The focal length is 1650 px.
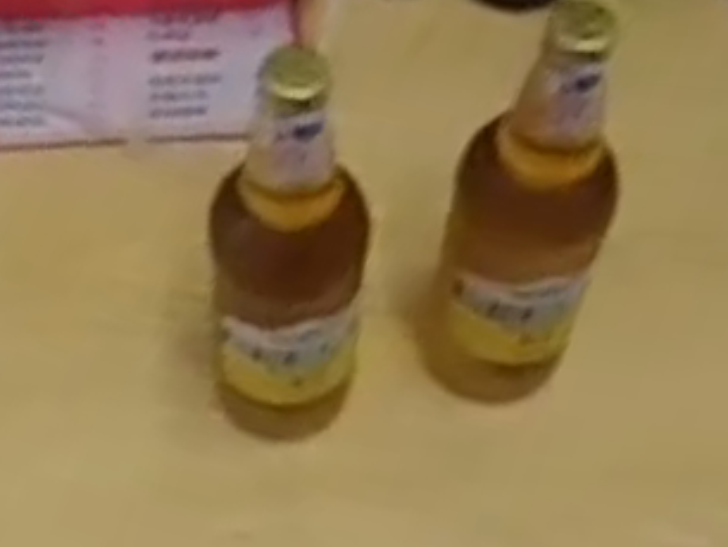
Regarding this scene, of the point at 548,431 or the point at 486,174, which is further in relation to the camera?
the point at 548,431

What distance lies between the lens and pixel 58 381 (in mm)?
843

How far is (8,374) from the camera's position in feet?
2.755

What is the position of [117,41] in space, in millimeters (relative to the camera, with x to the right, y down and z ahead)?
(-139, -132, 926)

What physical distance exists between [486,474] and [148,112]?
27.6cm

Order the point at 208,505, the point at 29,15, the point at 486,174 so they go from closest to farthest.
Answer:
the point at 486,174 < the point at 208,505 < the point at 29,15

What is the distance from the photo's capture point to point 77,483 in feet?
2.681

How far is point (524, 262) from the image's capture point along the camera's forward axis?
731 millimetres

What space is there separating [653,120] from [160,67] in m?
0.273

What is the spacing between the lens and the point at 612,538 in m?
0.819

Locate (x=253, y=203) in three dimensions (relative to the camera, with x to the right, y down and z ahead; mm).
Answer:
(-45, -29, 676)

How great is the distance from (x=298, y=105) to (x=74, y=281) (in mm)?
274

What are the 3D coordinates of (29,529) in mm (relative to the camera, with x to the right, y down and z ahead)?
(-164, 126, 804)

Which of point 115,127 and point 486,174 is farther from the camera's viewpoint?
point 115,127

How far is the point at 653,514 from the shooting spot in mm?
827

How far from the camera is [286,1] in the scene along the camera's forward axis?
927 millimetres

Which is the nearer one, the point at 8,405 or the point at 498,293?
the point at 498,293

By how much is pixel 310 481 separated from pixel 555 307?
0.516 ft

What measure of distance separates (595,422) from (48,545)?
0.919 ft

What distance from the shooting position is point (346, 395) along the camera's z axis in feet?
2.669

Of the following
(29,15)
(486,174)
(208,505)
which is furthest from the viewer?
(29,15)

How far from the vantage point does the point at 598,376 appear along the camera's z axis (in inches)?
34.00

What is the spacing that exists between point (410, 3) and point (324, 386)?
283 millimetres
